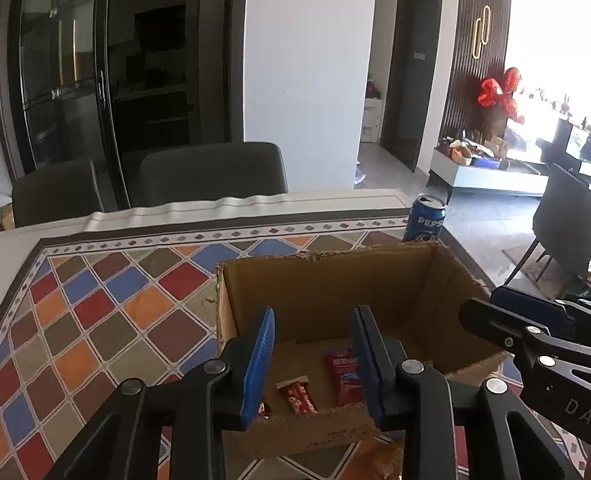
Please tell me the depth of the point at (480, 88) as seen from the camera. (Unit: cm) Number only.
193
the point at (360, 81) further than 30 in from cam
Yes
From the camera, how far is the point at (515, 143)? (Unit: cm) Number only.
227
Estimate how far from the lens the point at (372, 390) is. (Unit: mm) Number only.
76
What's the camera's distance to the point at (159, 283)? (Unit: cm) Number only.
43
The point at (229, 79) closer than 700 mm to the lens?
No
